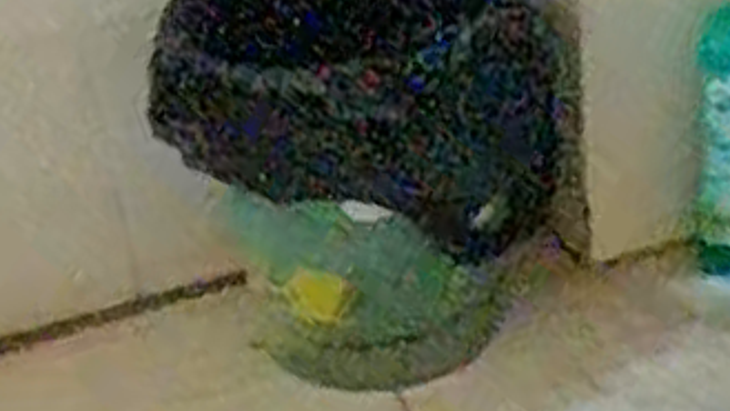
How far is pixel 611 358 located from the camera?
0.975 meters

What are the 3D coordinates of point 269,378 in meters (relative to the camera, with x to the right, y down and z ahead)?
(-0.067, 0.122, 1.003)

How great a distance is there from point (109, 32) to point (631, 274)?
0.421 metres

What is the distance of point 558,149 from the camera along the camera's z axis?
1032 millimetres

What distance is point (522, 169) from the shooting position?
1017mm

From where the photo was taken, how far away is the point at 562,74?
1.022 metres

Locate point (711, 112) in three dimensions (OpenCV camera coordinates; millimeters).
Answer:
(238, -64, 973)

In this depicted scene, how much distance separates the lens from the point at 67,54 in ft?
3.385

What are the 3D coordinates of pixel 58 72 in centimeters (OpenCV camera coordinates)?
(-22.4, -9.7, 104.0)

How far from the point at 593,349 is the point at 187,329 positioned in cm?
30.0

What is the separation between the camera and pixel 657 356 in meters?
0.973

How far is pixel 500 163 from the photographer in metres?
1.016

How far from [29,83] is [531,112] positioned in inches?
14.37

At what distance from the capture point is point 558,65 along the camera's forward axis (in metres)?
1.022

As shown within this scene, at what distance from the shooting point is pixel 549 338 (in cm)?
99.3

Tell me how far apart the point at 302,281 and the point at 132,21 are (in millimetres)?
229
